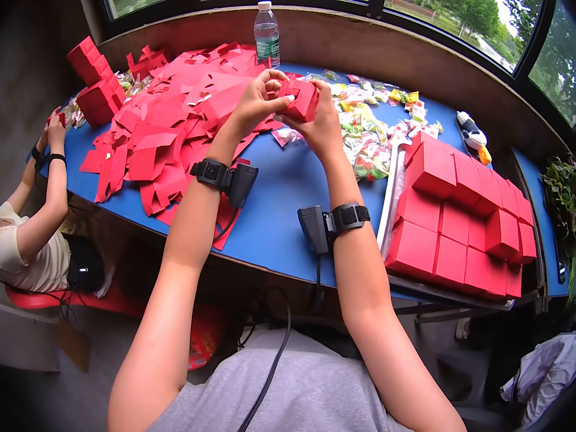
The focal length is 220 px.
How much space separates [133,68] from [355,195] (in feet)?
2.684

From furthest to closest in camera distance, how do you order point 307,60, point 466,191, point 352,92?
point 307,60 > point 352,92 > point 466,191

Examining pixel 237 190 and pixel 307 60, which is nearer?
pixel 237 190

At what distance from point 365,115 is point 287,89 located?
23.5 cm

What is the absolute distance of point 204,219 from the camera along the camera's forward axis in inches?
12.24

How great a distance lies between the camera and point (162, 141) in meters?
0.366

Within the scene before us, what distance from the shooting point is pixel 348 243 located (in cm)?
28.9

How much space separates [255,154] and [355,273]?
11.08 inches

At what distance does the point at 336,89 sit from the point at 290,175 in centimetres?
28.5

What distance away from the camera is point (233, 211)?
34.3cm

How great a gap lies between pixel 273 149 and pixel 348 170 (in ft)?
0.561

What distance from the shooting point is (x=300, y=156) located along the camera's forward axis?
0.422 metres

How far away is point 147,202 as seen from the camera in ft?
1.172

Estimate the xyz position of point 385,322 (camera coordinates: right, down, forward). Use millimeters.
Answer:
(122, 135, 236)

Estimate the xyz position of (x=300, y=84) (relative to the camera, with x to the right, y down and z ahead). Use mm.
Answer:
(21, -213, 317)

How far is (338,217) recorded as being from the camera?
30.3 centimetres

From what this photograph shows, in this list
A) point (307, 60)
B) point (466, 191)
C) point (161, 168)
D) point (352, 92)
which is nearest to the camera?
point (466, 191)

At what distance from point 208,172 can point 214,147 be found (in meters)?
0.039

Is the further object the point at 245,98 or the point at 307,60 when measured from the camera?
the point at 307,60

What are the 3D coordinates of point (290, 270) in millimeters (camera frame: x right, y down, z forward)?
(4, 81, 327)

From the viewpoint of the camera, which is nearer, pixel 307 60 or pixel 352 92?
pixel 352 92

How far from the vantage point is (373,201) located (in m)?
0.385

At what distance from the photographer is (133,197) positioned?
372mm
